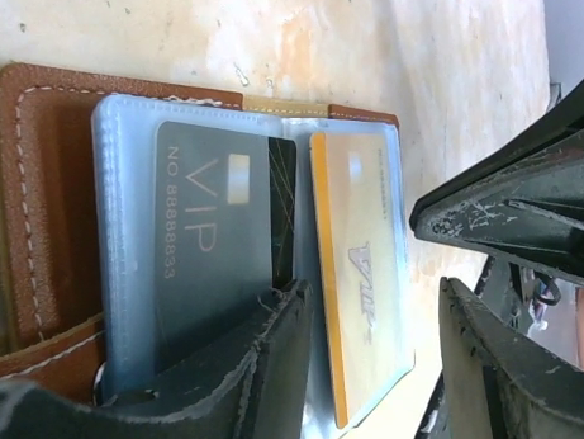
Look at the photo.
Query: A robot must accept the correct claim about distance to the camera. Which does it accept: the gold card at x=357, y=279 is nearer or the grey credit card at x=212, y=242 is nearer?
Result: The grey credit card is nearer
Query: Project the centers of the gold card at x=357, y=279 and the grey credit card at x=212, y=242 onto the image's horizontal axis. Which end of the resulting interval, left or right, comes from the gold card at x=357, y=279?
Result: Right
Query: Which way would a fan aimed from the grey credit card at x=212, y=242 at the gold card at x=357, y=279 push the air, left or right as seen by the camera?
Result: Right
